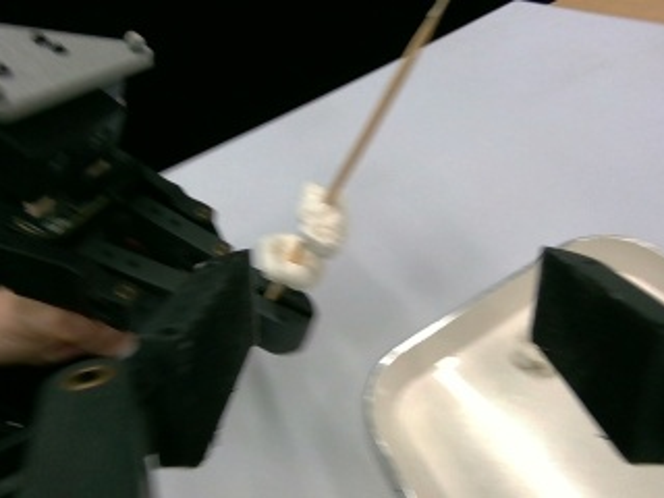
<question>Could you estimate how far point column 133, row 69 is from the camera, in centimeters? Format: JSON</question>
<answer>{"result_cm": 16}</answer>
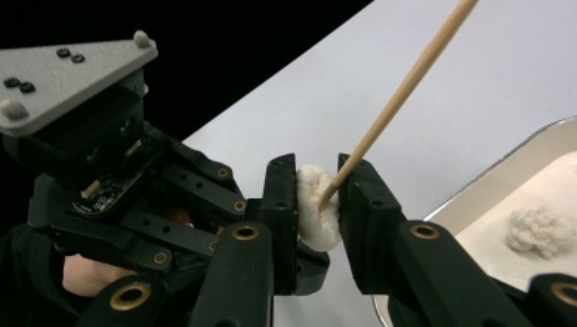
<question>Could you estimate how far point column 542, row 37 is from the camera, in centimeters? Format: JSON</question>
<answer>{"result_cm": 23}</answer>
